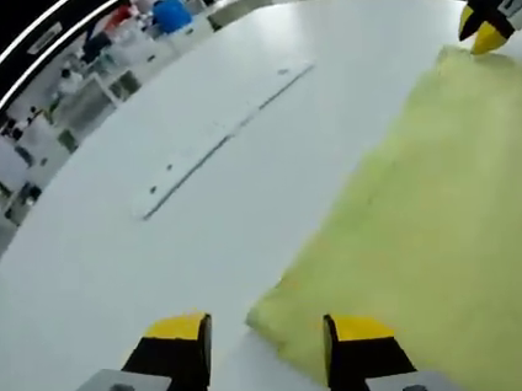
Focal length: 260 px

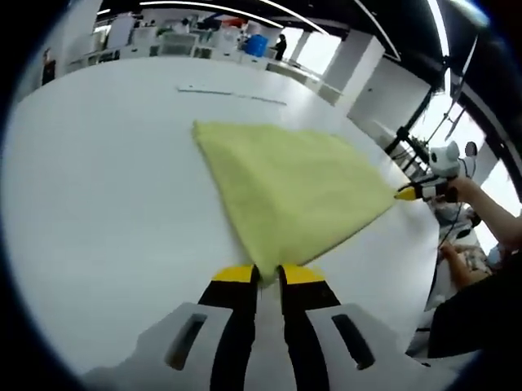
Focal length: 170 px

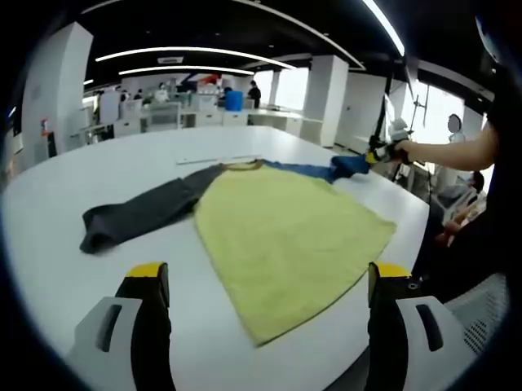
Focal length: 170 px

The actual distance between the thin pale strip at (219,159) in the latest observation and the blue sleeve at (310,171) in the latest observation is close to 294 mm.
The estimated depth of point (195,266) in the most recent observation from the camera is 199 mm.
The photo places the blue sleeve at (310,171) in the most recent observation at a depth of 532 mm.
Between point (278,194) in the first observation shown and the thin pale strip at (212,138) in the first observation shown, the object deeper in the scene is the thin pale strip at (212,138) in the first observation shown.
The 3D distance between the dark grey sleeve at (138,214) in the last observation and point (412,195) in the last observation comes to 871 mm.
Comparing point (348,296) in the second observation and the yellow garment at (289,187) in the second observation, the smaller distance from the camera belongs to point (348,296) in the second observation.
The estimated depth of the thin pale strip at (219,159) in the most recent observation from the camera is 536 mm.
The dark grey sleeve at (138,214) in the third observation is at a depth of 254 mm.
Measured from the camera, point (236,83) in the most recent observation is 5747 mm away.
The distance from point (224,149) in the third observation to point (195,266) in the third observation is 513 mm.
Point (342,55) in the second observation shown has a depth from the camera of 2973 mm.
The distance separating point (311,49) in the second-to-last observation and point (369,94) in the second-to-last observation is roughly 2413 mm.
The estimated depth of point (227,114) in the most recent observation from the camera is 2268 mm.
